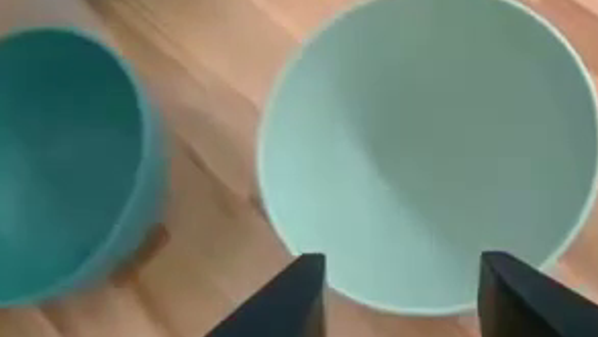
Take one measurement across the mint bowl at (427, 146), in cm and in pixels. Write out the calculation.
Physical size ~ 15.3 cm
Edges: (278, 235), (583, 62)
Size in pixels = sqrt((583 - 278)**2 + (235 - 62)**2) = 351 px
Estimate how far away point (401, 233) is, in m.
0.34
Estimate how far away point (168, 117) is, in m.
0.41
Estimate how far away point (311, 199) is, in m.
0.32
